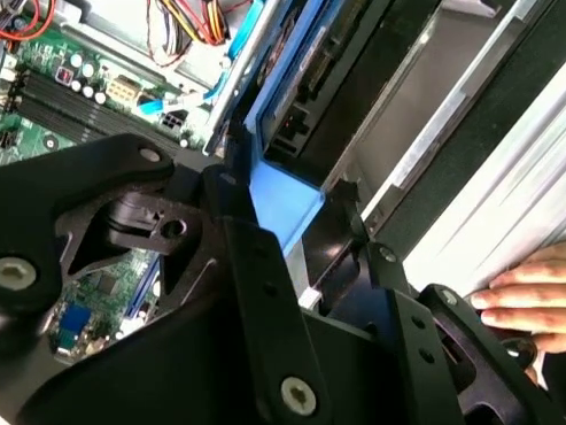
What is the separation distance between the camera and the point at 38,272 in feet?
0.210

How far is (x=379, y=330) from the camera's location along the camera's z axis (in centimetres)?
9.9

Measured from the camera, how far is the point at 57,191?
0.260 ft

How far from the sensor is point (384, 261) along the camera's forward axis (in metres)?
0.124

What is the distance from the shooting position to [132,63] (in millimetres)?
317

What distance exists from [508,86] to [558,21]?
0.085 feet

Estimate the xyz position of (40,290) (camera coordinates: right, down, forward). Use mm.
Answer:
(-34, 11, 62)

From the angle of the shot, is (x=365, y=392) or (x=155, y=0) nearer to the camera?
(x=365, y=392)

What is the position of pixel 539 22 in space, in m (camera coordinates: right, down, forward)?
(0.090, -0.067, 0.161)

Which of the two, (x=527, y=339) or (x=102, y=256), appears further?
(x=527, y=339)

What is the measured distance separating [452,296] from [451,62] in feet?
0.418

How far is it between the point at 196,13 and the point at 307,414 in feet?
0.815

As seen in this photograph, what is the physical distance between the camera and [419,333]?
92 millimetres

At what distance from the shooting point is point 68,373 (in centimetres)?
6.0

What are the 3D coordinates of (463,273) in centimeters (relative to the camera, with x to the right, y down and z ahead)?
(16.5, 5.6, 42.3)

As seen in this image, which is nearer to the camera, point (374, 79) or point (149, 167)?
point (149, 167)

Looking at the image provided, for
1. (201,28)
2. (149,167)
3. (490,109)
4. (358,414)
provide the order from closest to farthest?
(358,414) → (149,167) → (490,109) → (201,28)

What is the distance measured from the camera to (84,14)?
12.00 inches

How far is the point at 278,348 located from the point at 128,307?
0.368 m

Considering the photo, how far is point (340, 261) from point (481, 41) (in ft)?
0.349

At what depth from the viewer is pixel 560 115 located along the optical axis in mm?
354

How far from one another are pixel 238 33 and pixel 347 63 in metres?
0.135

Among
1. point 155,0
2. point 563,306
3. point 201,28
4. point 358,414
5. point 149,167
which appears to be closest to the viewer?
point 358,414
